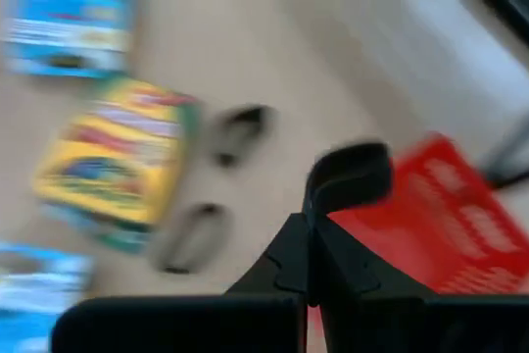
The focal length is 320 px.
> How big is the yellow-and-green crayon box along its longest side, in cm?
11.1
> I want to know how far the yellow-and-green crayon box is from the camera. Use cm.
20.2
